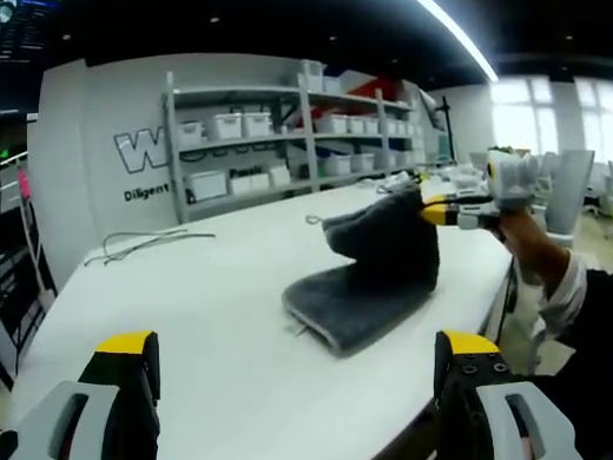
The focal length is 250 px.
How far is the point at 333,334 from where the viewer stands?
273mm

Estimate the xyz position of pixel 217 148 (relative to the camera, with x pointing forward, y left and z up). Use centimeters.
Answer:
(275.2, 105.8, 98.0)

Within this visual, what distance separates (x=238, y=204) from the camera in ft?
9.611

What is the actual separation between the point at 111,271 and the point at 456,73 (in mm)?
6280

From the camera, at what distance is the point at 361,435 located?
158 mm

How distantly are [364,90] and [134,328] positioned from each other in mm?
5059

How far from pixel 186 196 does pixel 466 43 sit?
4353 mm

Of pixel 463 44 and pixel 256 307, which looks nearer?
pixel 256 307

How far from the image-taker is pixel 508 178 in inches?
9.49

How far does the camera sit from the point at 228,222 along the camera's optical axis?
102.9 centimetres

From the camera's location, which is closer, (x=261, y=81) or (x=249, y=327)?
(x=249, y=327)

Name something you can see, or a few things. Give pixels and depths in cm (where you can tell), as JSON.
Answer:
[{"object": "thin cable", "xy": [144, 241]}, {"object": "white table", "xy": [208, 333], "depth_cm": 32.2}]

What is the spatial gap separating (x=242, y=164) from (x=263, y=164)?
11.57 inches

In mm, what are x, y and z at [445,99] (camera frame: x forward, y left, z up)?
(1874, -1327, 1219)

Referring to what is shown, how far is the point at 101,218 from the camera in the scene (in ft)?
6.591

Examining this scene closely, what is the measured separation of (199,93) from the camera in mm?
2028

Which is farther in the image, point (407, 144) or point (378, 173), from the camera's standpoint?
point (407, 144)

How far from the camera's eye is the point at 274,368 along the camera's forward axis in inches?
10.04
